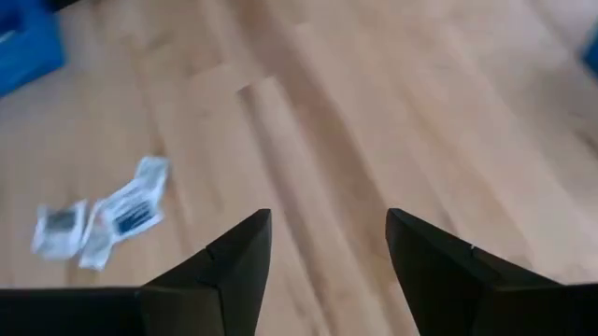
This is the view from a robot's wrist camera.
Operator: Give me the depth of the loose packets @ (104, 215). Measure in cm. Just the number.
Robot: 29.4
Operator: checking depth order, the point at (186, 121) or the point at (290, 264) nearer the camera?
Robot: point at (290, 264)
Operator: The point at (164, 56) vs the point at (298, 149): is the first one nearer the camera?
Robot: No.
